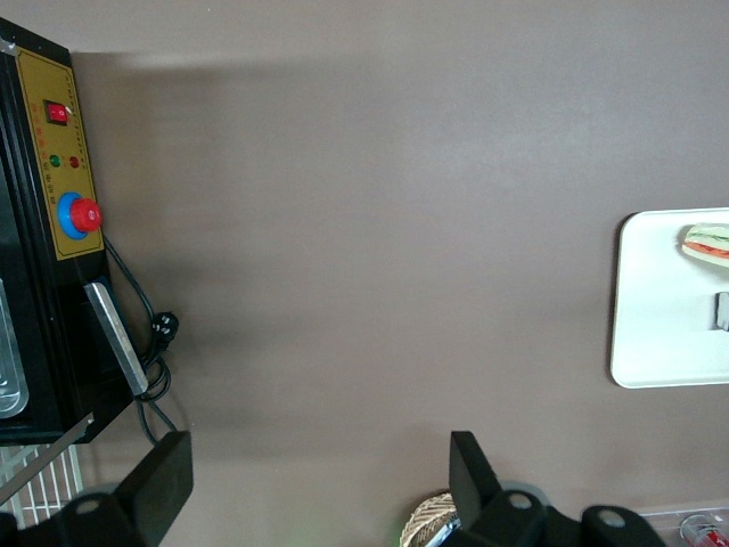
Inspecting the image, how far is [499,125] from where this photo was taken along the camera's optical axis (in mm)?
577

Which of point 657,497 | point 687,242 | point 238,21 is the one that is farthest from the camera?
point 657,497

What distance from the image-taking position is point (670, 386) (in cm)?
66.1

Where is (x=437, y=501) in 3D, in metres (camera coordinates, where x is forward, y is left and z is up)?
(0.669, -0.107, -0.338)

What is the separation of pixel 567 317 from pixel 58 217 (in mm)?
661

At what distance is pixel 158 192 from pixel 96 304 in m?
0.165

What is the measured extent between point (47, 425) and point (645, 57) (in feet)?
2.753

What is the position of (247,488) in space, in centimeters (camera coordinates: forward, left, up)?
(68.0, 18.5, -32.3)

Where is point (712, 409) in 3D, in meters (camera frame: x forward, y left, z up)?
(0.672, -0.527, -0.199)

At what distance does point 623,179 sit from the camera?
1.944 feet

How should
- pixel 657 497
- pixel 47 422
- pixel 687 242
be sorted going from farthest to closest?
pixel 657 497
pixel 687 242
pixel 47 422

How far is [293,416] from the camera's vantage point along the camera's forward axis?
2.152ft

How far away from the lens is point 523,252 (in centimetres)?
61.2

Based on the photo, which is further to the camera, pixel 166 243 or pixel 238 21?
pixel 166 243

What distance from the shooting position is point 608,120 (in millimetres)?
578

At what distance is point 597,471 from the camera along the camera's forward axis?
0.688 metres

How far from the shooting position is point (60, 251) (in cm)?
49.2

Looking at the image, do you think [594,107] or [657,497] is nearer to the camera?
[594,107]

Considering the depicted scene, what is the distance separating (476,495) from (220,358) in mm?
586

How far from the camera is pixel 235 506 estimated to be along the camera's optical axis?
685 mm

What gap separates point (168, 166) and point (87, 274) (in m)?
0.168

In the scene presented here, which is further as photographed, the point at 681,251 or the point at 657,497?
the point at 657,497

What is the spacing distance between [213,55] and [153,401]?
0.487m
